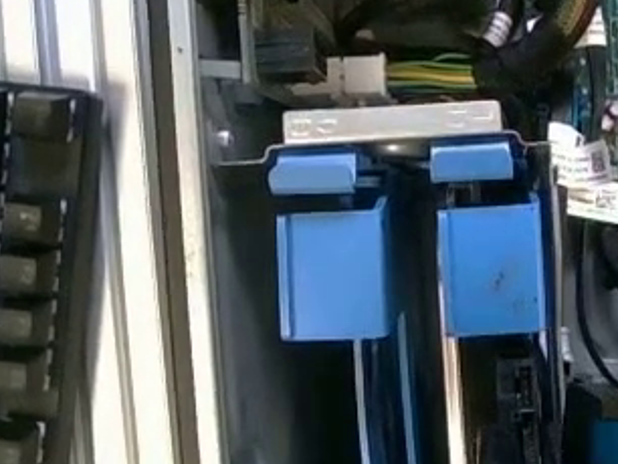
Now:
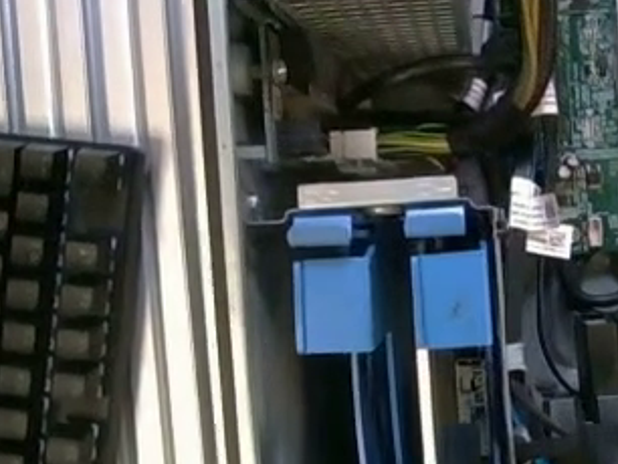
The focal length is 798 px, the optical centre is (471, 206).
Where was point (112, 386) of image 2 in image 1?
[62, 377]
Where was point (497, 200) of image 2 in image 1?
[531, 152]
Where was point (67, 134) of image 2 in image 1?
[9, 76]
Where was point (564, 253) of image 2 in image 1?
[614, 216]
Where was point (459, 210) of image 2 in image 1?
[503, 147]
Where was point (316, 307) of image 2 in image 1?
[307, 277]
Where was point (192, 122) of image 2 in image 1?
hidden
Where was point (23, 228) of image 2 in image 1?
out of view
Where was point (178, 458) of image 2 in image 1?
[143, 461]
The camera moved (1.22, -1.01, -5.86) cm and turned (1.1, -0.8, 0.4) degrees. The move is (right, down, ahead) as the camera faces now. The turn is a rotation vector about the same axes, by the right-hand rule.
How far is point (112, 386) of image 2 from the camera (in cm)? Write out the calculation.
Same point in image 1: (62, 377)
Lens distortion: small
With the camera's turn undone = (62, 377) rotated by (-1.1, 0.8, -0.4) degrees = (75, 395)
Shift in x = 75 − 112 = -37 px
Pixels from centre = 75 − 471 = -396 px
Depth = (focal length × move right − pixels from centre × move ahead) / shift = (798 × 1.22 − (-396) × (-5.86)) / (-37) = (973.56 − 2320.56) / (-37) = -1347 / (-37) = 36.4 cm
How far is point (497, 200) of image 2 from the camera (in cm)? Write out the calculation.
Same point in image 1: (531, 152)
Lens distortion: small
With the camera's turn undone = (531, 152) rotated by (-1.1, 0.8, -0.4) degrees = (542, 167)
Shift in x = 542 − 497 = 45 px
Pixels from centre = 542 − 471 = 71 px
Depth = (focal length × move right − pixels from centre × move ahead) / shift = (798 × 1.22 − 71 × (-5.86)) / 45 = (973.56 − (-416.06)) / 45 = 1389.62 / 45 = 30.9 cm
